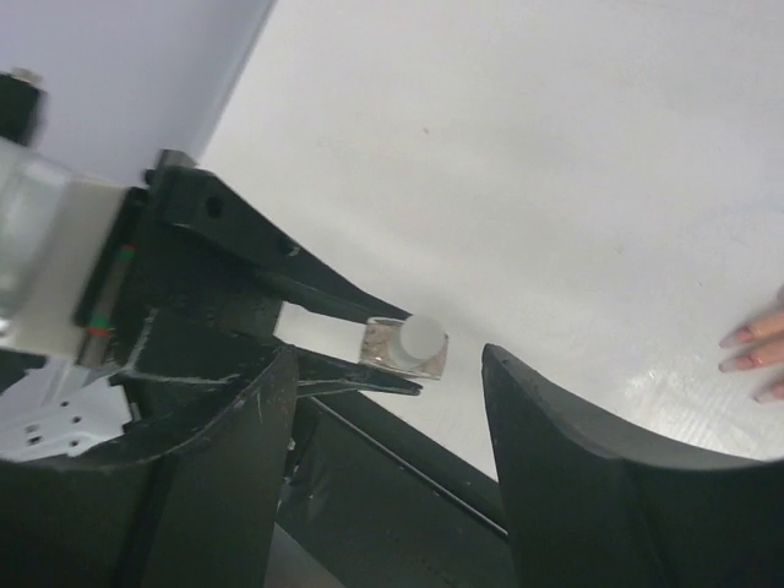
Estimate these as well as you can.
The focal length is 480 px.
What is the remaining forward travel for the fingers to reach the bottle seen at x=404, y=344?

26 mm or so.

